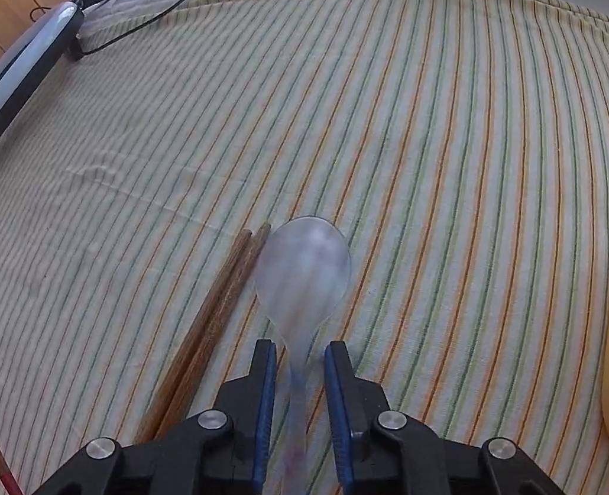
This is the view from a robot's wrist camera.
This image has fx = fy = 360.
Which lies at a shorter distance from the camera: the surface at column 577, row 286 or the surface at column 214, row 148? surface at column 577, row 286
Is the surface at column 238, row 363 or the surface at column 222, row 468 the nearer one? surface at column 222, row 468
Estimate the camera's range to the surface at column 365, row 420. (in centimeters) 7.7
